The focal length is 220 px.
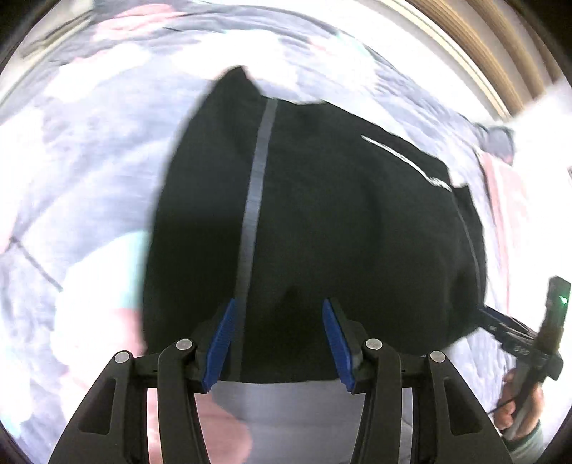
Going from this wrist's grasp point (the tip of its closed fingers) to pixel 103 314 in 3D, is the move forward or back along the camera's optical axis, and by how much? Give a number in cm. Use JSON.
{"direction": "forward", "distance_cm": 2.4}

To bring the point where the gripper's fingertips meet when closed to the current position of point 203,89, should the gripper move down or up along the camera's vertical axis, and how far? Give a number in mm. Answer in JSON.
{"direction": "up", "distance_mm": 268}

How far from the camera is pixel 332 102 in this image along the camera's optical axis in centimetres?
34.7

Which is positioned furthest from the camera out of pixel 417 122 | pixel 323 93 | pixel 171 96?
pixel 417 122

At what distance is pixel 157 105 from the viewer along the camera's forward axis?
232mm

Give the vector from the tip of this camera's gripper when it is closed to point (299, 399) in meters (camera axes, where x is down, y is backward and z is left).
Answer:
(0.133, -0.057, -0.018)

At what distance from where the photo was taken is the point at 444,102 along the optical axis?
0.555 metres

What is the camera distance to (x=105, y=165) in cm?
18.9

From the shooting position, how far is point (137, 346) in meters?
0.160

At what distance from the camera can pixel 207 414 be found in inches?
6.06

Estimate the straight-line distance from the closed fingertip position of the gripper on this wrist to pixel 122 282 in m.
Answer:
0.162

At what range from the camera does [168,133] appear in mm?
227

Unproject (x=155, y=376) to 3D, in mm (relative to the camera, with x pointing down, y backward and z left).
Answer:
(50, -59, 47)

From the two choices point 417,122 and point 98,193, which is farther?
point 417,122

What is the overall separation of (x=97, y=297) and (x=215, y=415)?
16.7cm

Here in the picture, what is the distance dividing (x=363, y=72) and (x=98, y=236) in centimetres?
66.9

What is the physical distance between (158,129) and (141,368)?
27.4cm

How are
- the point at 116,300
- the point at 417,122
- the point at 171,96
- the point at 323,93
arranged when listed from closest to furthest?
the point at 116,300 < the point at 171,96 < the point at 323,93 < the point at 417,122

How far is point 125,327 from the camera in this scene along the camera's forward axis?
161mm

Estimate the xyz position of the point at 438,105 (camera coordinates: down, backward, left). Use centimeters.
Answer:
(-49.1, -52.3, -56.4)

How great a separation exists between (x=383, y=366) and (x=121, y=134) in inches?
13.37

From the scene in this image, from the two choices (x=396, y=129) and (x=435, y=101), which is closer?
(x=396, y=129)

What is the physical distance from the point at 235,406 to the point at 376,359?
0.175m

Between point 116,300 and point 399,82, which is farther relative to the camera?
point 399,82

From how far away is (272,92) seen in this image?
0.997 ft

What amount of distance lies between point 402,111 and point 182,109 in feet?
1.714

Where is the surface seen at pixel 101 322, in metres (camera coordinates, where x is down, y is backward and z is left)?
(0.081, -0.151, 0.180)
